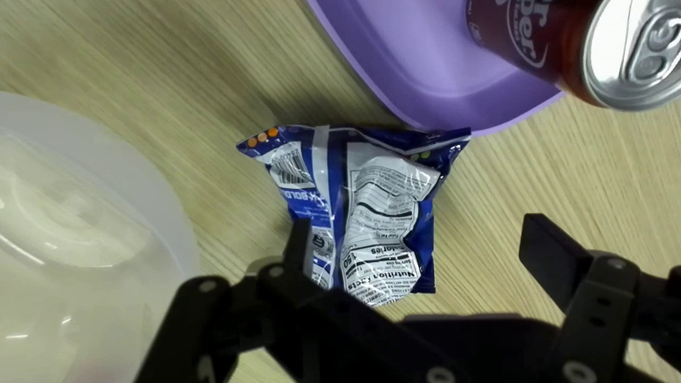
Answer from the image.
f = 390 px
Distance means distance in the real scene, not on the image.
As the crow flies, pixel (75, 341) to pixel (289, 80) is 22.9 centimetres.
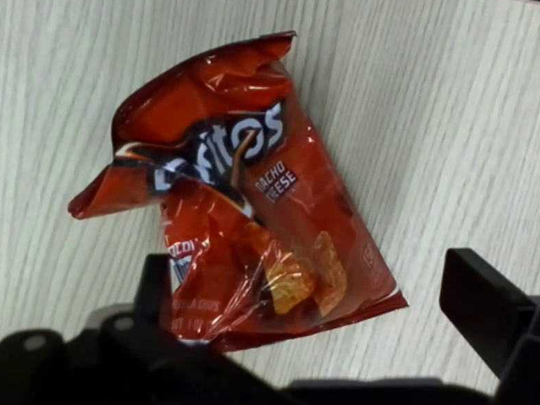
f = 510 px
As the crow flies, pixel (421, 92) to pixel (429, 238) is 7.0 centimetres.
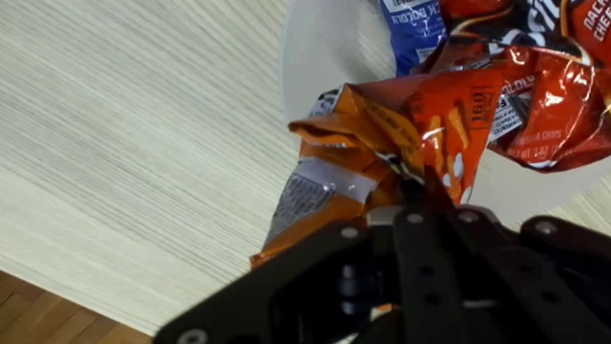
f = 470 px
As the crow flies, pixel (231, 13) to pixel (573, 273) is 24.8 centimetres.
